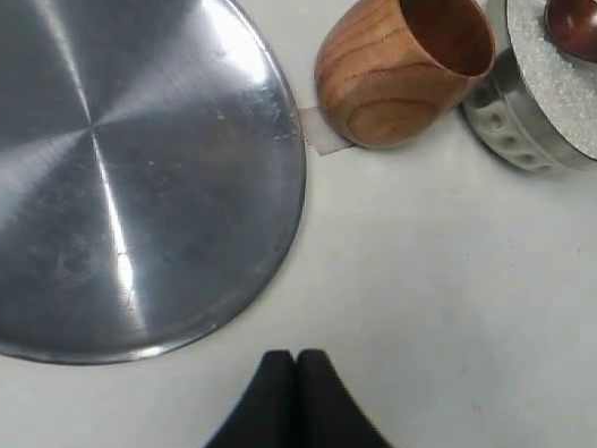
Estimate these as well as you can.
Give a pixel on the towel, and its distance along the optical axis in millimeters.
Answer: can't see any towel
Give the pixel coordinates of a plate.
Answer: (97, 169)
